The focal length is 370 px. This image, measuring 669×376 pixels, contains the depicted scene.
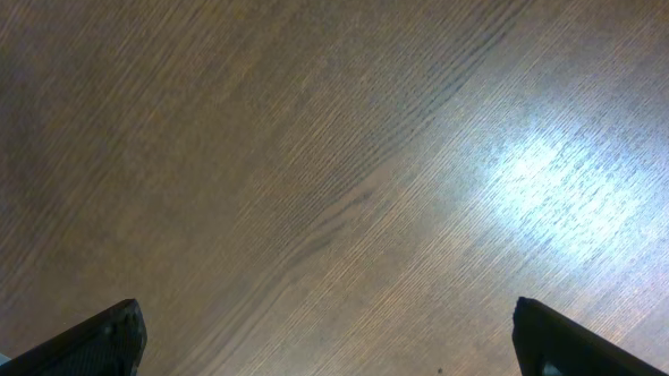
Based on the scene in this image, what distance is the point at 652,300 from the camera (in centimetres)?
34.5

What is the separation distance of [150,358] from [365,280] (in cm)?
19.9

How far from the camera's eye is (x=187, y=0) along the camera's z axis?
253 millimetres

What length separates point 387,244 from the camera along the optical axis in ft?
1.013

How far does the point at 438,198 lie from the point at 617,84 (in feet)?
0.545

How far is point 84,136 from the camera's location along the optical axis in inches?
10.50

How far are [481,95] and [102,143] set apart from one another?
0.292 meters

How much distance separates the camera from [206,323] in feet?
1.019

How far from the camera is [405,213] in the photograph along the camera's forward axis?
30.4 cm

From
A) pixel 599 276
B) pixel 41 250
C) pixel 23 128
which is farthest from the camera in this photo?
pixel 599 276

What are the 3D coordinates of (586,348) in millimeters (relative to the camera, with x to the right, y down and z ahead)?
(47, 30, 70)

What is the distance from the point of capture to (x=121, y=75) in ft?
0.852

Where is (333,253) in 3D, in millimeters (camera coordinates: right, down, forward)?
(-1, 54, 306)

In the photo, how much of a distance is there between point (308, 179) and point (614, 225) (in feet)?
0.875

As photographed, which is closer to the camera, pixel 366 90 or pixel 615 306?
pixel 366 90

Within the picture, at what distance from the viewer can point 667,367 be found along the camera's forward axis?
1.192 ft

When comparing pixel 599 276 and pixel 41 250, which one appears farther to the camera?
pixel 599 276

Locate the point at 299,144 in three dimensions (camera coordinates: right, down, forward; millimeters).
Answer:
(-27, -34, 284)

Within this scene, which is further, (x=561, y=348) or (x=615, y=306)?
(x=615, y=306)

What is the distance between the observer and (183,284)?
11.83 inches

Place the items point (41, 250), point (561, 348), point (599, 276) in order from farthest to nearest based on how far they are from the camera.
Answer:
point (599, 276) → point (41, 250) → point (561, 348)

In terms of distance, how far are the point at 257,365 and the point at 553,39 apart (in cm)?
36.1

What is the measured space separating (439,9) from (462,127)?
0.293 ft
